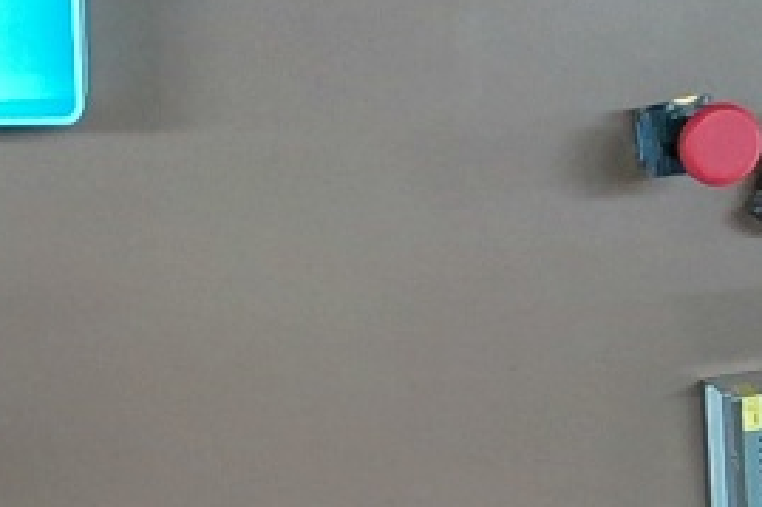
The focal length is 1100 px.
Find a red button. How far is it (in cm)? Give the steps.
Position in the image: (720, 143)
Endpoints: (722, 103), (722, 185)
Apparent size = 185 − 103 = 82 px
Physical size ≈ 3.8 cm
Distance = focal length × physical size ÷ apparent size = 1100 × 3.8 ÷ 82 = 51.0 cm
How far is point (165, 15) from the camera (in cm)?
56.7
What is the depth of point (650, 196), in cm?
58.8
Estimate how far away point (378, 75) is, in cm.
57.4
